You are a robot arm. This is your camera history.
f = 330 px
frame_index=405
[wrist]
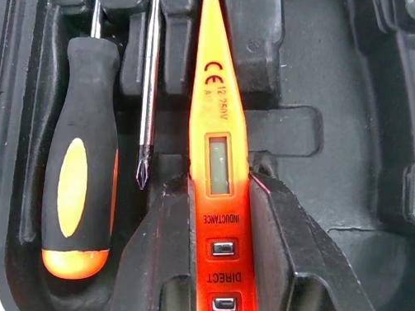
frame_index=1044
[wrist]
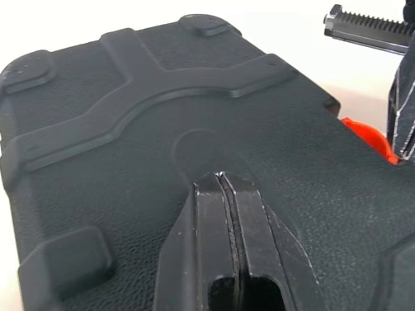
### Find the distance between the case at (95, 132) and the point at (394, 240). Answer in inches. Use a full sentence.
The vector from the case at (95, 132) to the point at (394, 240) has a length of 4.1 inches.

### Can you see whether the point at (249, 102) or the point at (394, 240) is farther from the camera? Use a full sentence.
Of the point at (249, 102) and the point at (394, 240), the camera is farther from the point at (249, 102).

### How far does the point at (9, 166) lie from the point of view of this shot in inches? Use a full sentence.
The distance from the camera to the point at (9, 166) comes out to 4.2 inches.

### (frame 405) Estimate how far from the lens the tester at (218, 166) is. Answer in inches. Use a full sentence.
The distance from the camera to the tester at (218, 166) is 3.6 inches.

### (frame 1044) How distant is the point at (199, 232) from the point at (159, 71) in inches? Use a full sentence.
As the crow flies, the point at (159, 71) to the point at (199, 232) is 3.9 inches.

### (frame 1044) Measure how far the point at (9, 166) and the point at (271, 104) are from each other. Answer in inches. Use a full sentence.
The point at (9, 166) and the point at (271, 104) are 3.9 inches apart.

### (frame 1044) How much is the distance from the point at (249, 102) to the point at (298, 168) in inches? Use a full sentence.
The distance of the point at (249, 102) from the point at (298, 168) is about 1.5 inches.

